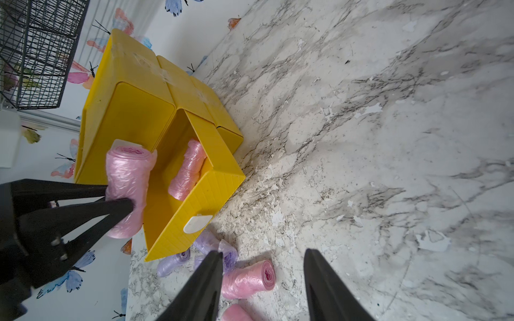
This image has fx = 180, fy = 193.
I need to center on the drawer at pixel (172,236). Shift left or right?
Answer: left
Is the drawer at pixel (172,236) beyond where the jaws end up after a 0.2 meters advance along their pointing direction?
Answer: no
